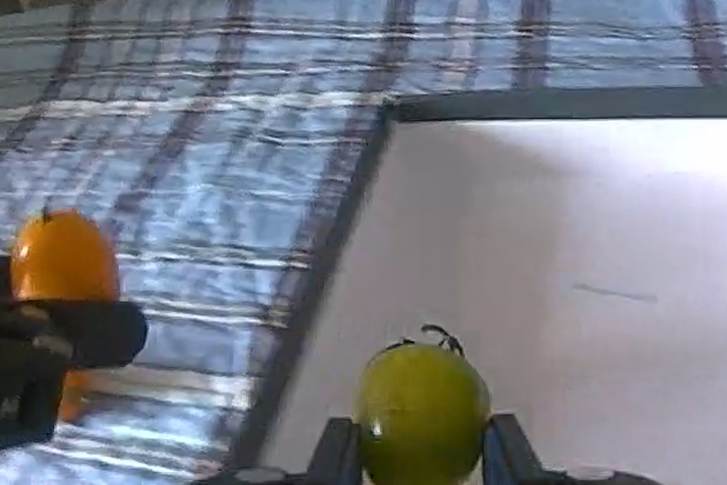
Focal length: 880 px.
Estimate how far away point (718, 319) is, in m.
0.30
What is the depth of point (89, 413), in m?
0.30
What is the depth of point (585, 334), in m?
0.30
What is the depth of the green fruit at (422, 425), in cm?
15.1
